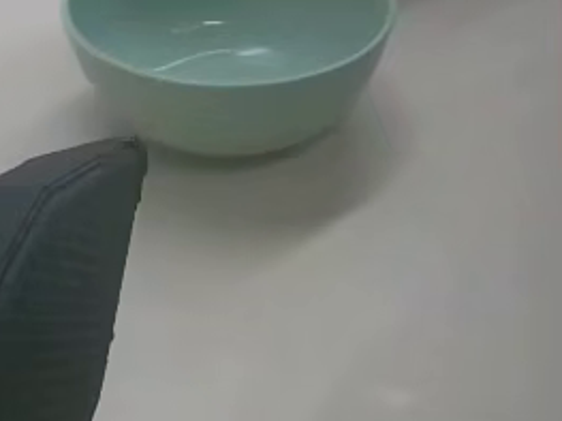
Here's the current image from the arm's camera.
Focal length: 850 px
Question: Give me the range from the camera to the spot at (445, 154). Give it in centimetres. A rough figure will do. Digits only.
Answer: 34

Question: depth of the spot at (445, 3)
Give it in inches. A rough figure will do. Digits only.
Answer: 17

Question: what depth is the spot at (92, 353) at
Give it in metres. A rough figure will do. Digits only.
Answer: 0.09

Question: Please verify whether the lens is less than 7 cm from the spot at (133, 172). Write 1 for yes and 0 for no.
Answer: 0

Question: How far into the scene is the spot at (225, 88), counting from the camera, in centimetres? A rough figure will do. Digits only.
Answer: 29

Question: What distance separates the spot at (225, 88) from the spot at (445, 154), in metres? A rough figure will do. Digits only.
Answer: 0.10

